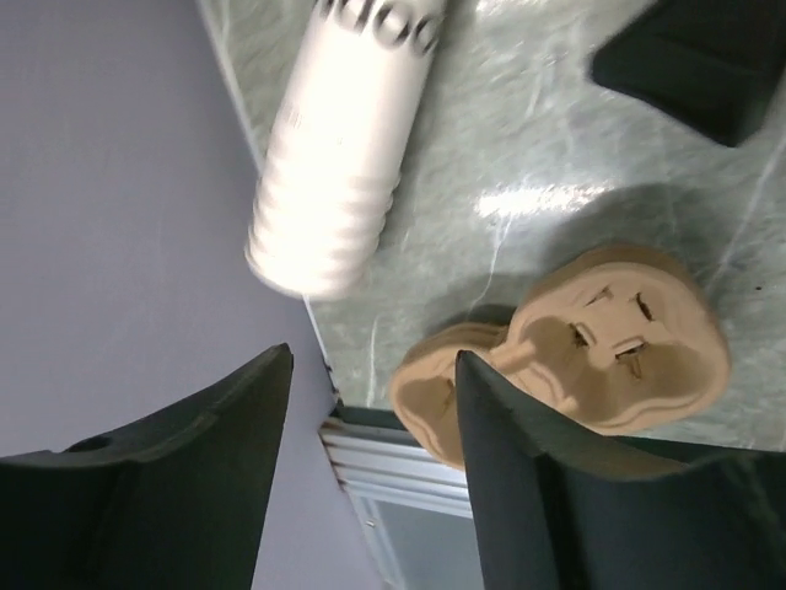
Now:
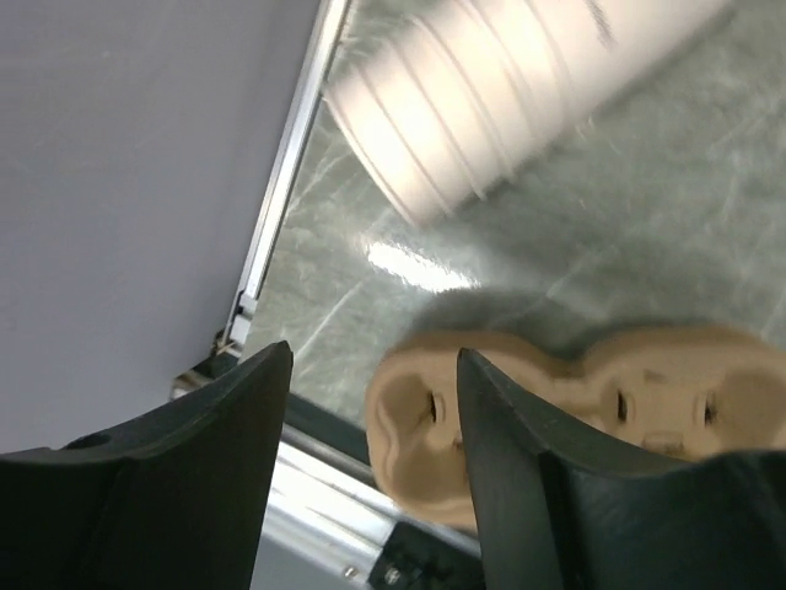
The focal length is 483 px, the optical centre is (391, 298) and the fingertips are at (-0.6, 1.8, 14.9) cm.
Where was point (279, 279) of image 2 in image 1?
[332, 342]
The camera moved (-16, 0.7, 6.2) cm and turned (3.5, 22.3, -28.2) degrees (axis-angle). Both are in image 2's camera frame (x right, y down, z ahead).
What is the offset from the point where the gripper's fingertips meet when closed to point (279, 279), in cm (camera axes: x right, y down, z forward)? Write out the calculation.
Match in image 1: (332, 342)
Lens distortion: small
Corrected for the turn = (332, 342) rotated by (-3.5, -22.3, 28.2) degrees = (103, 291)
Shift in x = 103 - 279 = -176 px
Pixels from centre = 103 - 391 = -288 px
Depth = (focal length * move right - pixels from centre * move ahead) / shift = (483 * (-16) - (-288) * 6.2) / (-176) = (-7728 - (-1785.6)) / (-176) = -5942.4 / (-176) = 33.8 cm
Right of the camera = (x - centre x) * depth / focal length = (279 - 391) * 33.8 / 483 = -7.8 cm
Down from the camera = (y - centre y) * depth / focal length = (279 - 298) * 33.8 / 483 = -1.3 cm
Offset = (right, down, depth) - fingertips = (-7.8, -1.3, 33.8) - (-0.6, 1.8, 14.9) = (-7.2, -3.1, 18.9) cm
Between the fingers? no
